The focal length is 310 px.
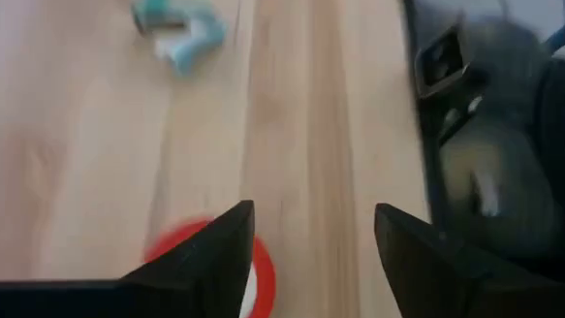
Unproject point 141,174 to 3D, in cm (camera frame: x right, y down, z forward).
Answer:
(-7.6, 0.8, 16.9)

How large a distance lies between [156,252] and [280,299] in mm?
73

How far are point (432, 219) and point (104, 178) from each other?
0.716 feet

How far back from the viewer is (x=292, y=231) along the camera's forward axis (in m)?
0.189

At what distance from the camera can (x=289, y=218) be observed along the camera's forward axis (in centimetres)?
19.1

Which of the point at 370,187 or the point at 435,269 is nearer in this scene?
the point at 435,269

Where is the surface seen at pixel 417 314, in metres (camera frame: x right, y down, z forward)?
(0.034, 0.039, 0.078)

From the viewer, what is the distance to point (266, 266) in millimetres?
154

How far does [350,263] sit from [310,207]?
0.140 ft

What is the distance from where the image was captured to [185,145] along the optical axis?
0.182 meters

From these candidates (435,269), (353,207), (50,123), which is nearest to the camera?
(435,269)

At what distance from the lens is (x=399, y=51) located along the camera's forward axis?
0.277 m

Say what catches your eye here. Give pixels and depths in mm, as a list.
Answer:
- tape [260, 280]: 149 mm

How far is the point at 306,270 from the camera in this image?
18.5 centimetres

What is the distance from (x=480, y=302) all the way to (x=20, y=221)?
17.9 centimetres

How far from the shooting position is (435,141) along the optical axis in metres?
0.257

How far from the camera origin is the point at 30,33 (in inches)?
6.73
